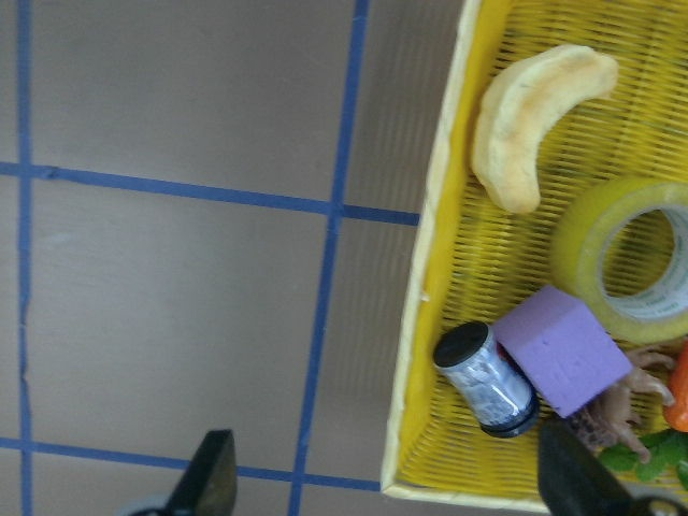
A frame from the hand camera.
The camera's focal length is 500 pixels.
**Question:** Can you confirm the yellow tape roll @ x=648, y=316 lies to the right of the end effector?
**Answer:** Yes.

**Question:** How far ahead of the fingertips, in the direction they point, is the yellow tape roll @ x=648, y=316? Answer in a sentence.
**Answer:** The forward distance from the fingertips along the gripper's pointing direction to the yellow tape roll @ x=648, y=316 is 18.1 cm.

